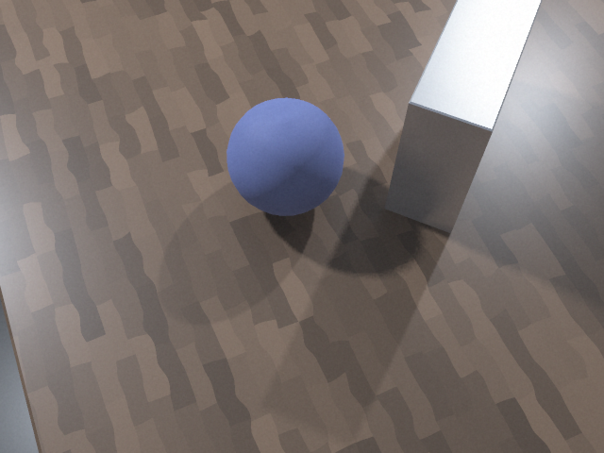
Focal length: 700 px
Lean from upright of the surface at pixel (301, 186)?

25 deg

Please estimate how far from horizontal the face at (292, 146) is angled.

25 deg

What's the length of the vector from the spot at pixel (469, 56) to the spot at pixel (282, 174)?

0.112 m

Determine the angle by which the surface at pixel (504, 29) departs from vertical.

90 deg

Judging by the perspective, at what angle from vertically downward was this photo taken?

30 deg

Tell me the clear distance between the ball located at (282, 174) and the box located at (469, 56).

0.028 m

